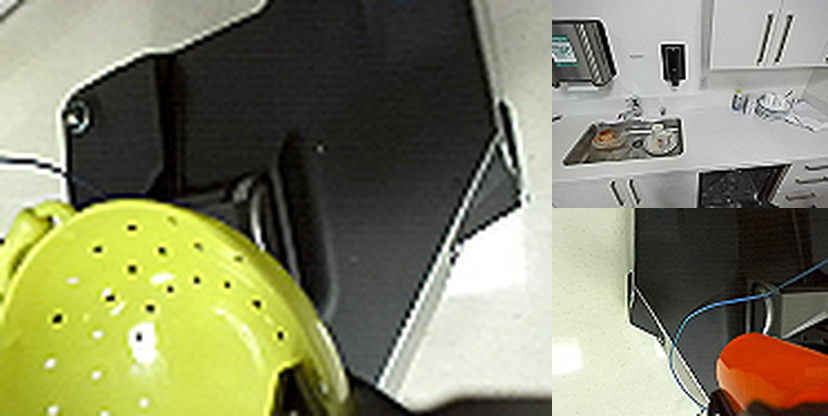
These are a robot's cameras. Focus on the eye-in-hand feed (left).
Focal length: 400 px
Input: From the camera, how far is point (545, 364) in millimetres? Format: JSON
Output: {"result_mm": 656}
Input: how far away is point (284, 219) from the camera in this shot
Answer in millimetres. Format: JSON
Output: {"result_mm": 434}
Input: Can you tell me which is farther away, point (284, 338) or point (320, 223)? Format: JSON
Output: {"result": "point (320, 223)"}
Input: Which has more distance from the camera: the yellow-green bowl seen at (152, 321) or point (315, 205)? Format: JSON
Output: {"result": "point (315, 205)"}
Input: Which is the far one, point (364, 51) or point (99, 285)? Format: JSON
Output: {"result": "point (364, 51)"}
